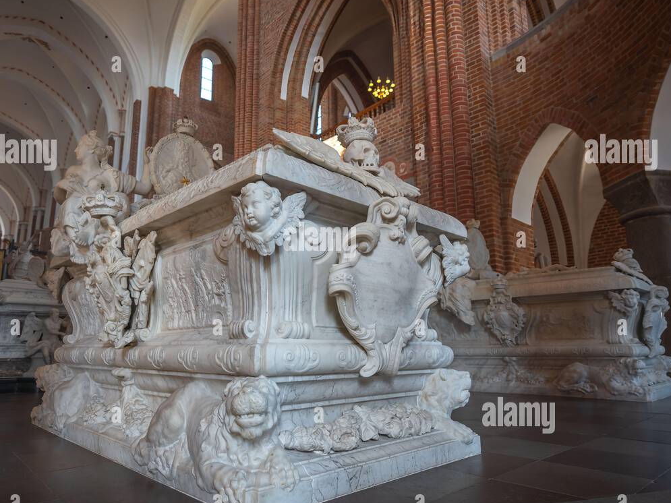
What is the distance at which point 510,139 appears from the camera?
7449 mm

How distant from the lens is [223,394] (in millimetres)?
1681

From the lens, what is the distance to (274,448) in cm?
159

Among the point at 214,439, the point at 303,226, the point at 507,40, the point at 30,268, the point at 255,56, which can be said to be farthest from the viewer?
the point at 255,56

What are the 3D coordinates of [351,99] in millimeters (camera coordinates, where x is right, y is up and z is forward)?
(492, 4941, 16012)

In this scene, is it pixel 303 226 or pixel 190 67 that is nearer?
pixel 303 226

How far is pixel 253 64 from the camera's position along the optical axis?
37.4 ft

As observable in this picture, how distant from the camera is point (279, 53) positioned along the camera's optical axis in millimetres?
10994

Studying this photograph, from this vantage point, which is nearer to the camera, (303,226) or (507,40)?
(303,226)

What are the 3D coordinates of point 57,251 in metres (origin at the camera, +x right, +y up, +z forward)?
(-2.03, 0.00, 3.46)

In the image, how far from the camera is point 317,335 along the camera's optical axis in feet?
6.56

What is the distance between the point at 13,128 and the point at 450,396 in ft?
89.1

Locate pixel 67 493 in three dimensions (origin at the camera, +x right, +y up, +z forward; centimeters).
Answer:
(-95, -86, 165)

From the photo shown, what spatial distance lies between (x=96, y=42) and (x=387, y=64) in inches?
382

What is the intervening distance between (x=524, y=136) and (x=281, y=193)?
6288mm

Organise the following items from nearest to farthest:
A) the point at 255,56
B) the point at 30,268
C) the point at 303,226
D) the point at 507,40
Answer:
the point at 303,226 < the point at 30,268 < the point at 507,40 < the point at 255,56

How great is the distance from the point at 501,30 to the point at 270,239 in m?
7.44

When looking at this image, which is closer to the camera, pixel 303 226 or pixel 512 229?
pixel 303 226

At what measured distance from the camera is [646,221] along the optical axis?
18.7 feet

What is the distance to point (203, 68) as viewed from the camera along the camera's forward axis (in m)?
16.6

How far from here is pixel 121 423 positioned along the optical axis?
97.8 inches

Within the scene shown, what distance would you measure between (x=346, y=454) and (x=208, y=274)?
3.49 feet

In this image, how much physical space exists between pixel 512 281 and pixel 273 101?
24.8ft
